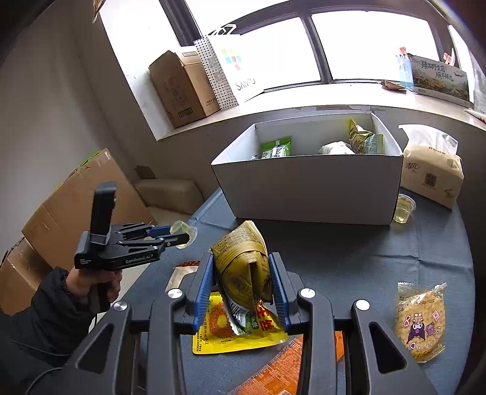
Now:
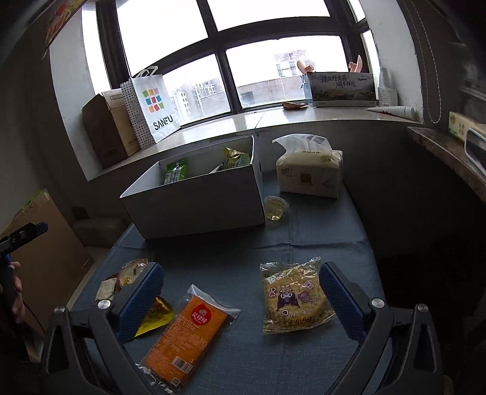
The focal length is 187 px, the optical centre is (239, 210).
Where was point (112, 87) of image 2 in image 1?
[182, 45]
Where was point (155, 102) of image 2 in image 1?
[235, 62]
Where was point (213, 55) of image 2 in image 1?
[298, 19]
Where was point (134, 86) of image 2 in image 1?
[211, 43]
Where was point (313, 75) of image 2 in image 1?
[414, 58]
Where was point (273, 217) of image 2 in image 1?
[400, 220]
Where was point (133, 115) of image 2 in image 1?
[211, 74]
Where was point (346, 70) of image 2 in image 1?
[439, 60]
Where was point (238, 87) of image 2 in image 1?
[328, 55]
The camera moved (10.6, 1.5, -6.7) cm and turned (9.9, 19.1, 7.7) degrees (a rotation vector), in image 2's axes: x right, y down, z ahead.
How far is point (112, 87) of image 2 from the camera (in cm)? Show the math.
Same point in image 1: (182, 45)
Lens distortion: too large to triangulate
Depth ≈ 87.1 cm
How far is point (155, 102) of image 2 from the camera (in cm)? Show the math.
Same point in image 1: (235, 62)
Lens distortion: too large to triangulate
Depth ≈ 83.9 cm
